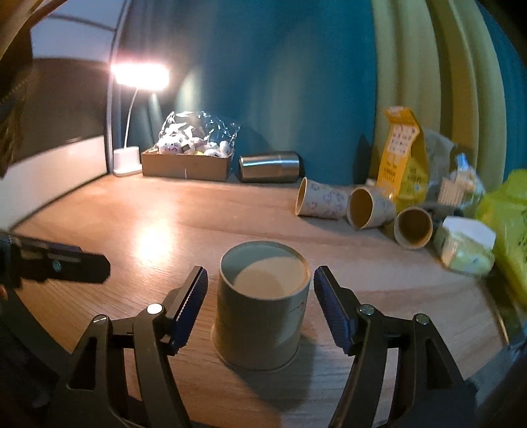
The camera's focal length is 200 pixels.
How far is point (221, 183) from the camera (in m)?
0.507
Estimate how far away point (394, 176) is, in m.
0.419
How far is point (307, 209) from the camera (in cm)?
34.7
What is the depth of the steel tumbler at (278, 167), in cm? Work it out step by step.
Real size ≈ 17.4 cm
Edge pixels: (238, 167), (303, 167)
Size in pixels = 303 − 238 = 65 px
Distance = focal length × real size ÷ size in pixels = 200 × 17.4 ÷ 65 = 53.5 cm
